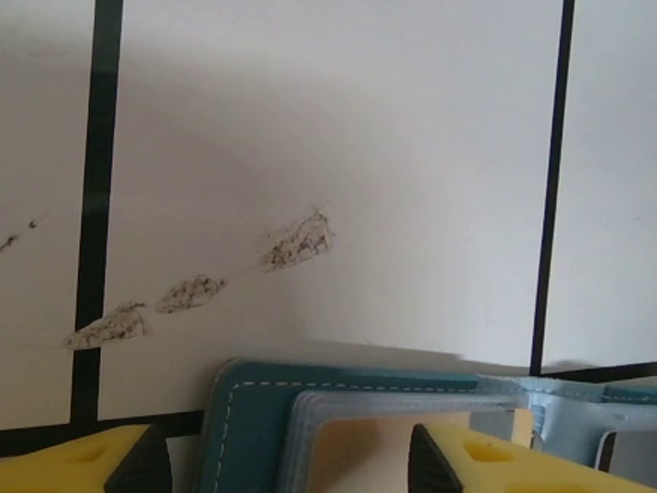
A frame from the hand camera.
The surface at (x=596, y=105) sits 144 mm from the camera.
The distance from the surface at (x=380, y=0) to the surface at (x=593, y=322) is 94 mm.
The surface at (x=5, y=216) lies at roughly 77 mm from the camera.
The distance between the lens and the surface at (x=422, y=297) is 119 mm.
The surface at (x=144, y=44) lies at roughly 85 mm from the camera.
